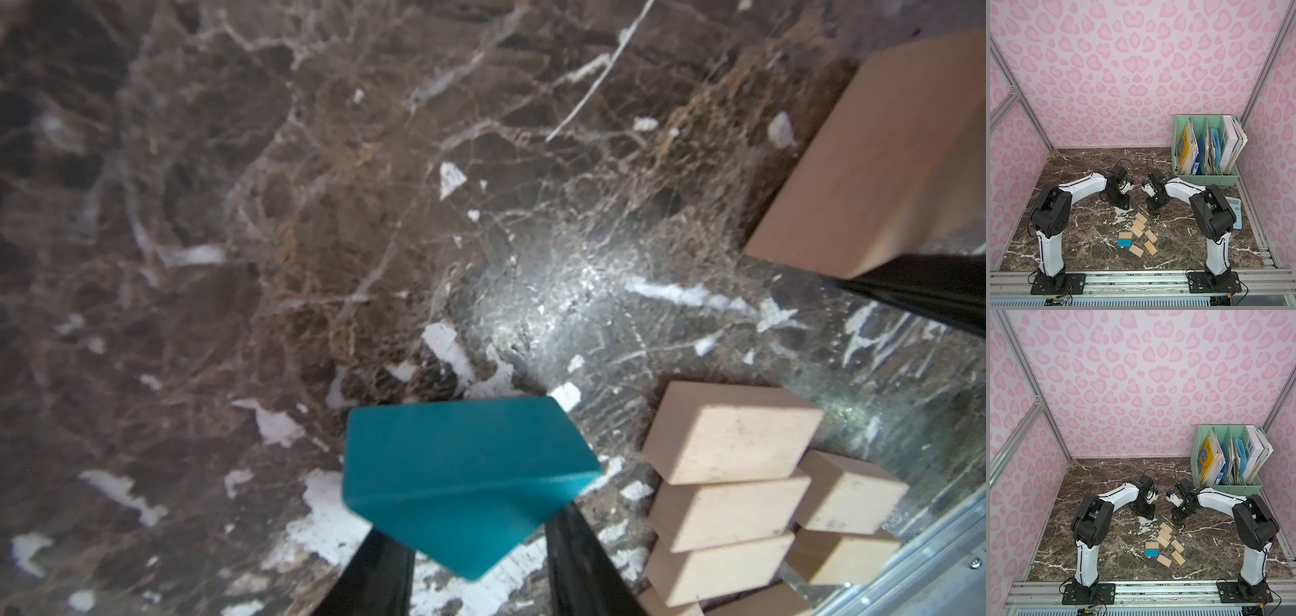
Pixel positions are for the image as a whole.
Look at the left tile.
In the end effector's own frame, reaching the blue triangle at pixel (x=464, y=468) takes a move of 4 millimeters left, 27 millimeters up and 12 millimeters back.
